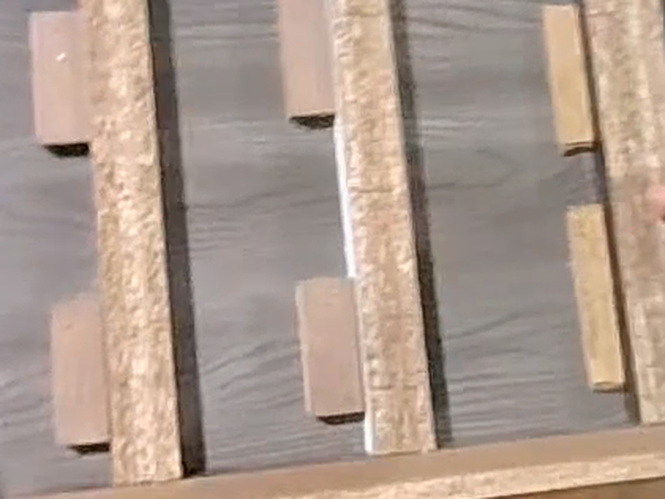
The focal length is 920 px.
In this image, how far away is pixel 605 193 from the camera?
577 millimetres

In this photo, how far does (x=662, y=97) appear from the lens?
579mm

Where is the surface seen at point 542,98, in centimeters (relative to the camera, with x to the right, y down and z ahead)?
(13.4, -9.7, 58.9)

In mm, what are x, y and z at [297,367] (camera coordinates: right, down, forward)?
(-22, 71, 570)

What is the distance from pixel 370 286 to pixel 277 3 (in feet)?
0.599

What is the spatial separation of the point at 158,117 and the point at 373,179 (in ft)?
0.436

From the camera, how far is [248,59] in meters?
0.560

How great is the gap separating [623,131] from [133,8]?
30.9 cm

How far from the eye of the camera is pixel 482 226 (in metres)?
0.587

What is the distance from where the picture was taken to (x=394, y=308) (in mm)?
550

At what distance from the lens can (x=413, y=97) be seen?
1.895 ft

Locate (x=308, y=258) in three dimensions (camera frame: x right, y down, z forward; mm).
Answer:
(-15, 5, 575)

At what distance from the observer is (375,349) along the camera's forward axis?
550 mm

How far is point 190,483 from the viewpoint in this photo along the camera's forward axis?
529mm

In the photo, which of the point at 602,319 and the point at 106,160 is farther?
the point at 602,319

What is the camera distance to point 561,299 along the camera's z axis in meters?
0.590

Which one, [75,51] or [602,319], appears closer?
[75,51]

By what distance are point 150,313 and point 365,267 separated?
0.128 m

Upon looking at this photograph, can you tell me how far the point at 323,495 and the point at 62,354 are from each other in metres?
0.169

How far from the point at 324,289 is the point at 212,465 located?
12.2 centimetres
